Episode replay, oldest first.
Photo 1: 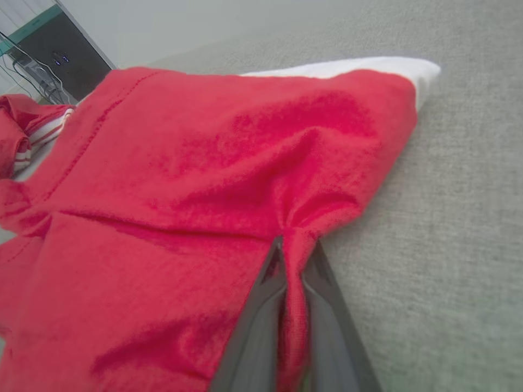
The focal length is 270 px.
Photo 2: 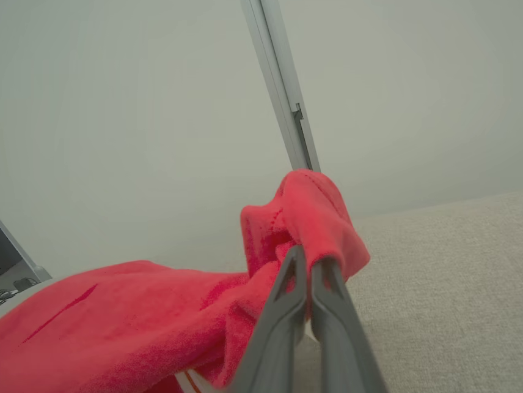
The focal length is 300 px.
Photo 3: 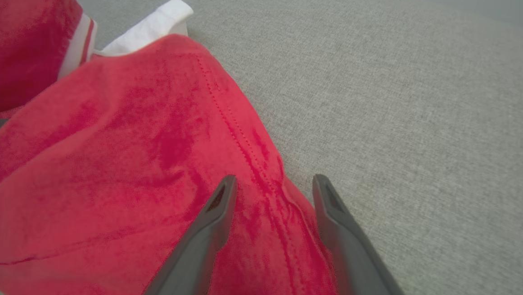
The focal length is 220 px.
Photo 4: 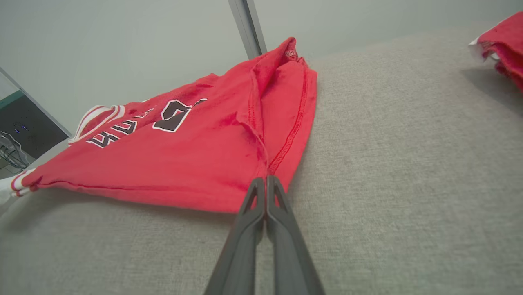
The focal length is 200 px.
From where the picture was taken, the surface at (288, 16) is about 547 mm away.
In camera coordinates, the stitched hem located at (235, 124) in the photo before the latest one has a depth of 128 mm.
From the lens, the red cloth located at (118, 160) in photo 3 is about 121 mm away.
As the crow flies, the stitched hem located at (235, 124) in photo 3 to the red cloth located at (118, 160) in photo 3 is 66 mm.
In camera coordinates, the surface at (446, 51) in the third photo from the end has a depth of 537 mm.
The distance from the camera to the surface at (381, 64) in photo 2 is 579 mm.
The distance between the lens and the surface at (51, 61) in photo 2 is 769 mm.
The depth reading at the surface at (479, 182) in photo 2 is 611 mm.
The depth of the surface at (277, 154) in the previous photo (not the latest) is 119 mm.
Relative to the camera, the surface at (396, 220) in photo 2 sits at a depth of 365 mm.
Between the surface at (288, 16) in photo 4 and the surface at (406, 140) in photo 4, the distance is 563 mm.
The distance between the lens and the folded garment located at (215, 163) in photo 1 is 117 mm.
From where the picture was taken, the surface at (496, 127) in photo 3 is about 124 mm away.
